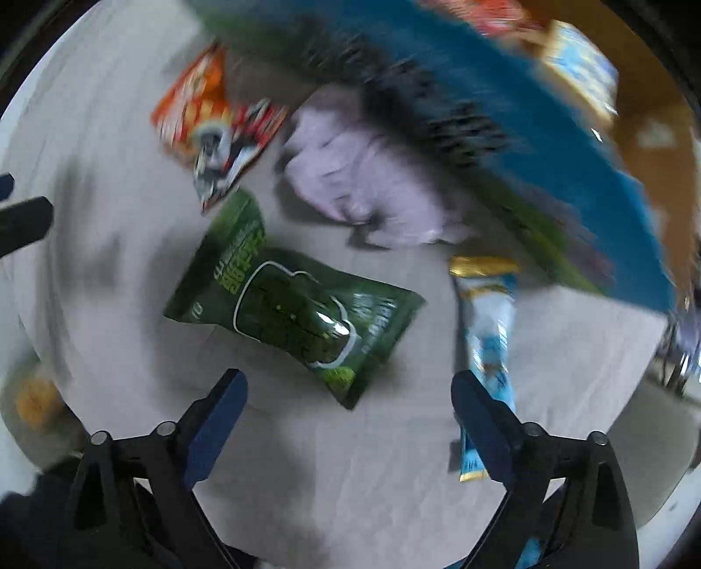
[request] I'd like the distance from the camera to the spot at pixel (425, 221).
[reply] It's about 0.107 metres away.
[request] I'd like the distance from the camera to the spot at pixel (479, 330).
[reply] It's about 0.113 metres away.
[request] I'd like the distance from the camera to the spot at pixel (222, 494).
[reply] It's about 0.131 metres away.
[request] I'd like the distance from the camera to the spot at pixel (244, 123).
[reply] It's about 0.103 metres away.
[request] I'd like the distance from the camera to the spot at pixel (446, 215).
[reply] It's about 0.106 metres away.
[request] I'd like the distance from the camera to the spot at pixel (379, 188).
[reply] It's about 0.105 metres away.
